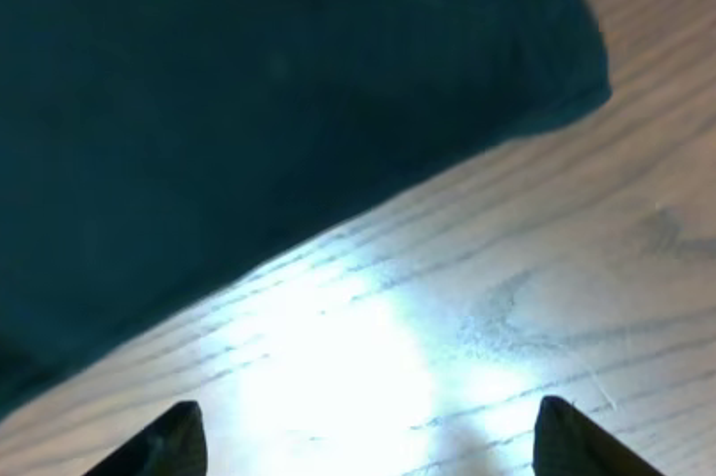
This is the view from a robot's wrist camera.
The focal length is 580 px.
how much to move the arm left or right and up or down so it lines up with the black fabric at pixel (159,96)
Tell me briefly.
About 2.9 inches to the left and 1.2 inches up.
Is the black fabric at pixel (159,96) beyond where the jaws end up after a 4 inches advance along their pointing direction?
yes
